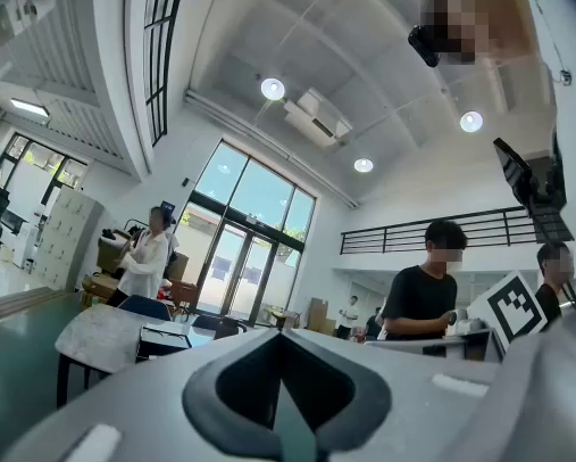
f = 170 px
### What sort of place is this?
A bright, high-ceilinged indoor workspace

### How much distance separates the camera from the spot at pixel (152, 264)? No need to be exact.
approx. 1.2 meters

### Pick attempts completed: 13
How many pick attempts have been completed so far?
13 pick attempts have been completed so far.

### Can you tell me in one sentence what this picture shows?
It's a tilted wide-angle view past a dark gripper of a bright, high-ceilinged room where several people are standing around, including one in a black T-shirt near a board with a black-and-white square marker.

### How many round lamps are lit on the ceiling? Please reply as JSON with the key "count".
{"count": 3}

